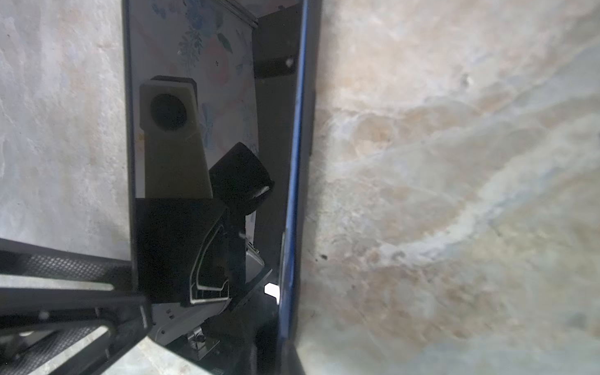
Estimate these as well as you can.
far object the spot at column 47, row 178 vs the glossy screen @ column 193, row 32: spot at column 47, row 178
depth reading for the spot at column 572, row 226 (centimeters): 7.9
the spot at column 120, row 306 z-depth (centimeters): 9.0
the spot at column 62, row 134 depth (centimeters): 12.9
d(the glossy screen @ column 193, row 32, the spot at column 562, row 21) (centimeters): 10.3
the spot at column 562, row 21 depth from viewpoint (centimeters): 7.5
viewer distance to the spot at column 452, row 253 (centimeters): 8.7
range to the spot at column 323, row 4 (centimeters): 8.8
